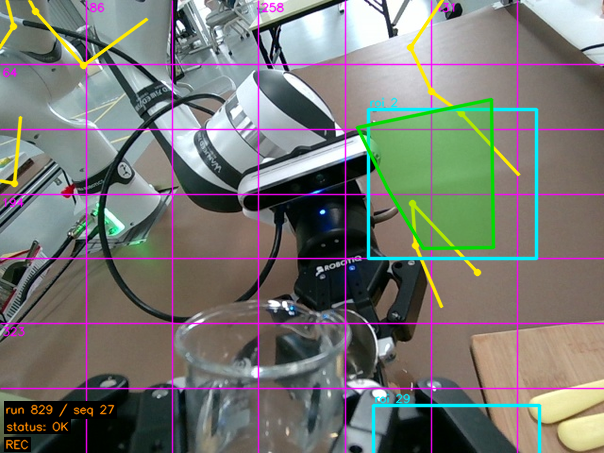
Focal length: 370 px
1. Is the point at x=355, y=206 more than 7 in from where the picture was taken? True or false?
True.
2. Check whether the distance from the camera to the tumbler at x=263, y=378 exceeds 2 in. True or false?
True.
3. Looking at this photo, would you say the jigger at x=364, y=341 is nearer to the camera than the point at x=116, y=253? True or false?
True.
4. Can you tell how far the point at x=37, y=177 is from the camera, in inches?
58.0 in.
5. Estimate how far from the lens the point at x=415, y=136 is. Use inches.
28.4 in.
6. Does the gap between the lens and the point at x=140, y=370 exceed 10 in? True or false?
True.
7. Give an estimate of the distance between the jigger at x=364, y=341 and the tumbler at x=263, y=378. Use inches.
4.6 in.
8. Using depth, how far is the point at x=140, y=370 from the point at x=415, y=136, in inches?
25.0 in.
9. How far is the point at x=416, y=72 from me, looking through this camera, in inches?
36.5 in.
